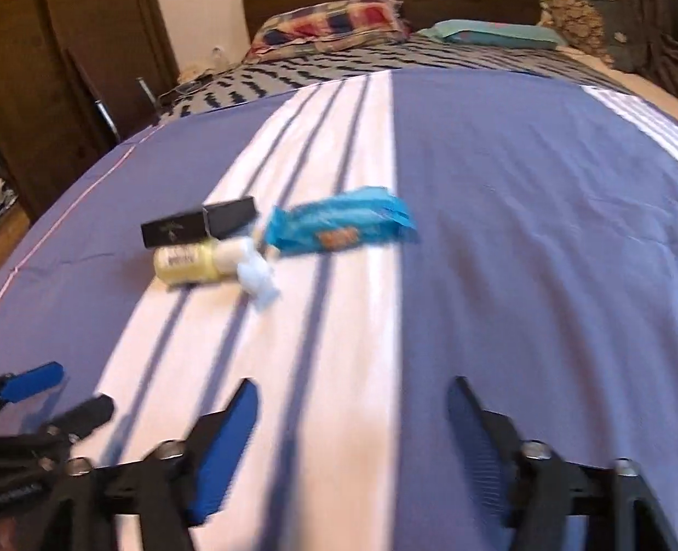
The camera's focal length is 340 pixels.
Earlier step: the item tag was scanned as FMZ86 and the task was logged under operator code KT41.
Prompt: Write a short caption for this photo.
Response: Small items on a bed

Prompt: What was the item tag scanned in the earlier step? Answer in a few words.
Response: FMZ86

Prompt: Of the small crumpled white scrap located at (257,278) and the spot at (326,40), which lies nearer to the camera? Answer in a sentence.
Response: The small crumpled white scrap located at (257,278) is nearer.

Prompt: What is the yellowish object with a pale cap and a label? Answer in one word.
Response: Bottle

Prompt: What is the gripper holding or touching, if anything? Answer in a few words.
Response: Nothing, the jaws are empty

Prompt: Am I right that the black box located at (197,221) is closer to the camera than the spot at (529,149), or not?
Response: Yes

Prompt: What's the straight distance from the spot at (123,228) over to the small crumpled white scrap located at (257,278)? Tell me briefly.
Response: Around 0.268m, point to point.

